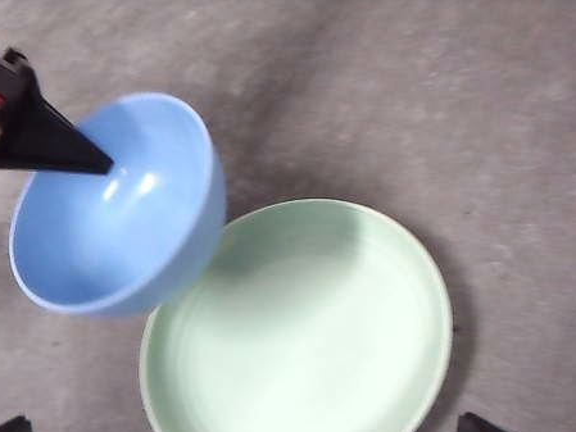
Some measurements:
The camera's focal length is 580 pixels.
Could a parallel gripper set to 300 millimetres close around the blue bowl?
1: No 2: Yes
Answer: 2
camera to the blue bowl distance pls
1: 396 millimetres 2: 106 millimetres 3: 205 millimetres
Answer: 1
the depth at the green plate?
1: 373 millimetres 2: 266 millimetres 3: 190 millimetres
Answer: 1
